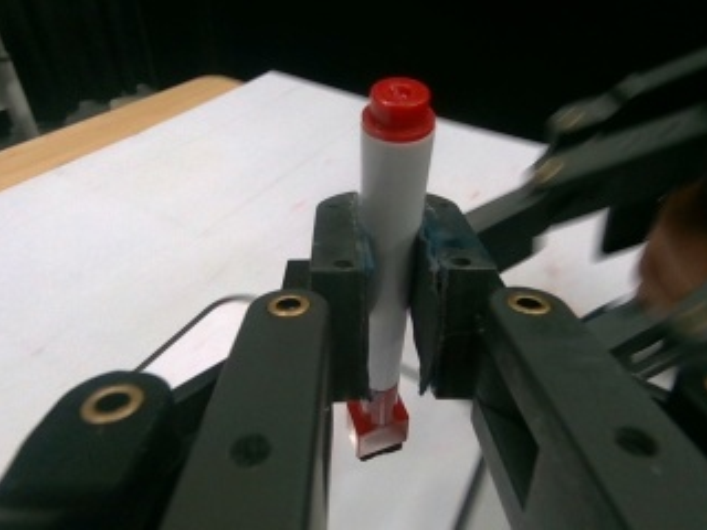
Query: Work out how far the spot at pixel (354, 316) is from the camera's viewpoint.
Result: Somewhere near 8.2 centimeters.
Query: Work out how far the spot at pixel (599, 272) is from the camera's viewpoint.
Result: Somewhere near 31.7 centimeters.
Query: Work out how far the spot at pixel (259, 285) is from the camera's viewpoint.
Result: Somewhere near 28.5 centimeters.
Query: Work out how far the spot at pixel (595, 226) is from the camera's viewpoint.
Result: Somewhere near 36.1 centimeters.
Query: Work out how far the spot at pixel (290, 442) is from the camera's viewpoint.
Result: Somewhere near 5.1 centimeters.
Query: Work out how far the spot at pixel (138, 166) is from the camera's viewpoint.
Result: Somewhere near 38.5 centimeters.
